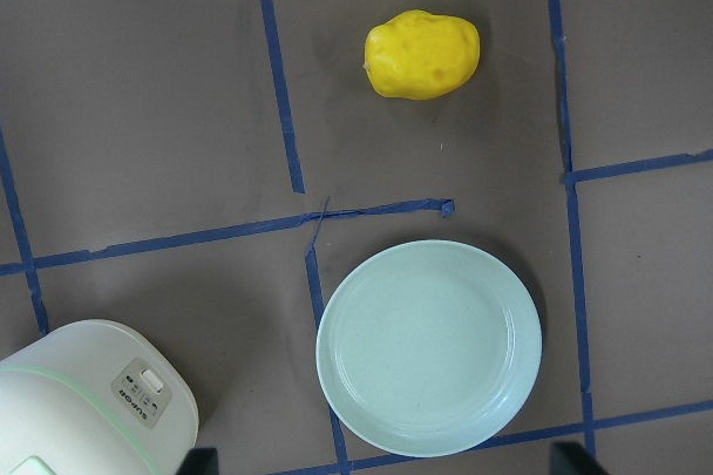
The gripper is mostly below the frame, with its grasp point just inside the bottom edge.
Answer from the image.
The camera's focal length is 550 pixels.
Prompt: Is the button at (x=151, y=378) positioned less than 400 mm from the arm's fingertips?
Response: yep

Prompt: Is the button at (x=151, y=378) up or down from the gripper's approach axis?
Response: down

